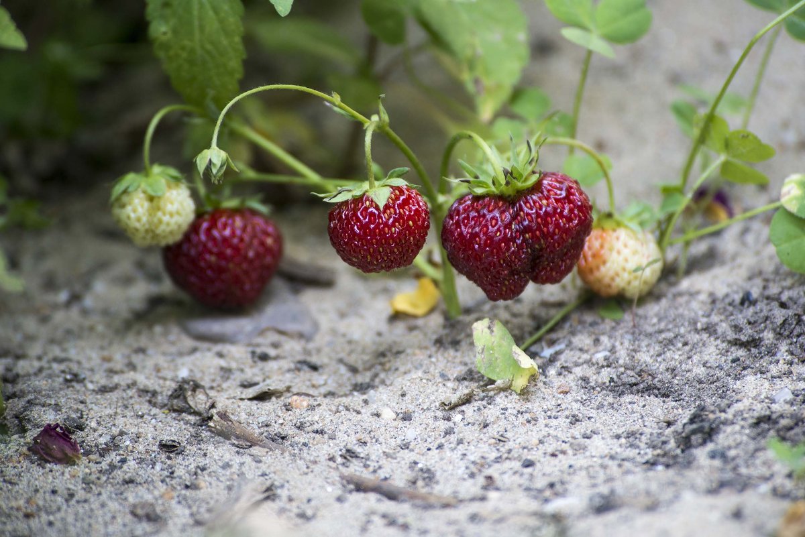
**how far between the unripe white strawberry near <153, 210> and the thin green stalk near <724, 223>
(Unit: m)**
0.154 m

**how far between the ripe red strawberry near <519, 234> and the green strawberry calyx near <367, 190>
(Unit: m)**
0.039 m

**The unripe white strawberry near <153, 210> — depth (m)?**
0.296 m

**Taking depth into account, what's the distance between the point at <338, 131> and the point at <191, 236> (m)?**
0.113 m

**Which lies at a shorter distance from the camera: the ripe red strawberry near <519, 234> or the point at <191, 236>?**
the ripe red strawberry near <519, 234>

